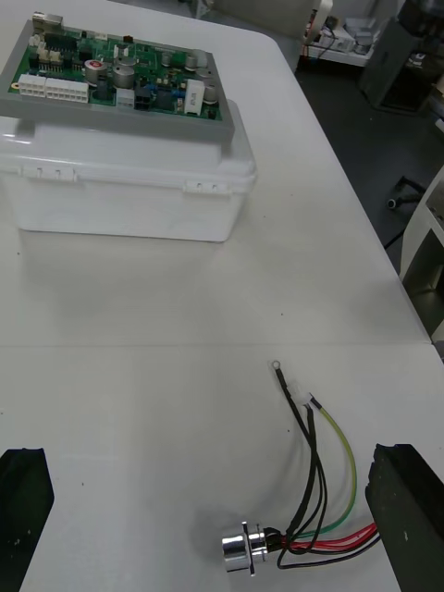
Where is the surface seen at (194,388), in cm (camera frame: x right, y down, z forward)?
(-2.2, 8.6, 33.2)

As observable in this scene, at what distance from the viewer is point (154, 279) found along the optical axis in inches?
15.50

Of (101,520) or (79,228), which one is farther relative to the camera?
(79,228)

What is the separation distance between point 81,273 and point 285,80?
26.83 inches

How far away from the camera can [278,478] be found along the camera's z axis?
0.992 ft

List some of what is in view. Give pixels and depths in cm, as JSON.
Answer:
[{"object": "harness", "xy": [306, 492], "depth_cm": 29.8}]

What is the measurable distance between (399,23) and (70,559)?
297.0 cm

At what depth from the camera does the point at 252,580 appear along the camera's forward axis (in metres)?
0.26

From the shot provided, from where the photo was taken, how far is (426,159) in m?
2.27

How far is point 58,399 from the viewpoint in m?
0.30

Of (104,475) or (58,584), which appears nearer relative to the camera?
(58,584)

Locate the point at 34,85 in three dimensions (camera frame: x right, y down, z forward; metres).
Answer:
(-0.143, -0.162, 0.278)

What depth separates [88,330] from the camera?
34.2 cm

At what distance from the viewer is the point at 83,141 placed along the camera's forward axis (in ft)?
1.02

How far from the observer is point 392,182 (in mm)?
2014

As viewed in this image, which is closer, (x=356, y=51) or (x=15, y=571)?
(x=15, y=571)

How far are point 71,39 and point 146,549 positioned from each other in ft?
1.43

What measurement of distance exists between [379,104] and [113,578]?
294.2 centimetres
